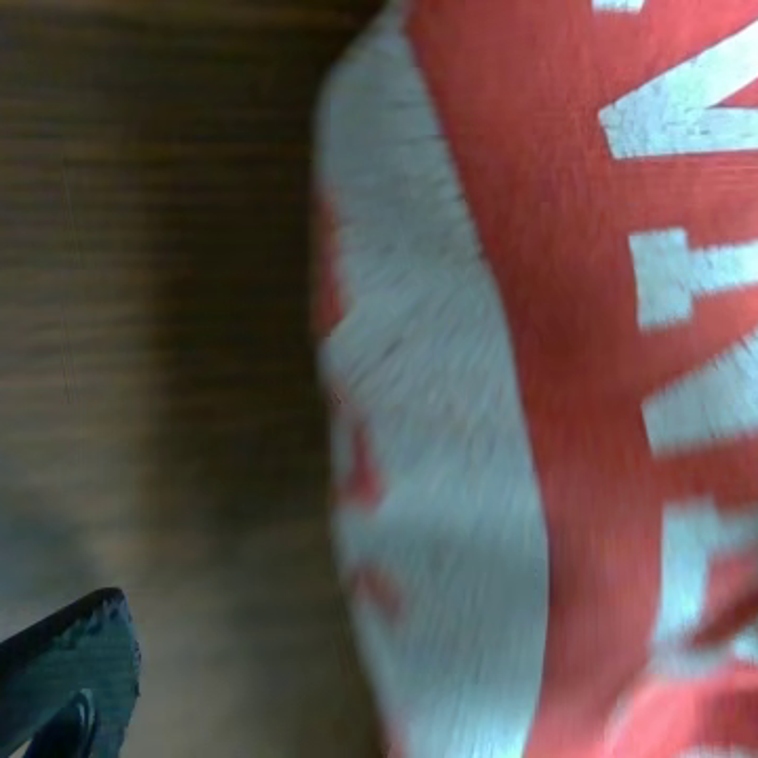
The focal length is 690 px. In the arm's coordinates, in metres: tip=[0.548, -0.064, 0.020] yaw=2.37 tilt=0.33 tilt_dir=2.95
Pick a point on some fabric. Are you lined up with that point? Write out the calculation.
Fabric: pixel (729, 297)
Going straight down, the gripper lands at: (459, 622)
Gap right in the image ~ 0.022 m
Gap up in the image ~ 0.048 m
Image right, in the arm's axes = (cos(yaw), sin(yaw)) = (cos(2.37), sin(2.37)) = (-0.717, 0.697)
Image up, in the arm's axes = (-sin(yaw), cos(yaw)) = (-0.697, -0.717)
Move = gap right * image right + gap up * image up = 0.022 * (-0.717, 0.697) + 0.048 * (-0.697, -0.717) = (-0.049, -0.019) m
Target = tip + move = (0.548, -0.064) + (-0.049, -0.019) = (0.499, -0.083) m
Distance to move = sqrt((-0.049)**2 + (-0.019)**2) = 0.053 m
Lined up (within 0.02 m)? 0.053 >= 0.02, so no
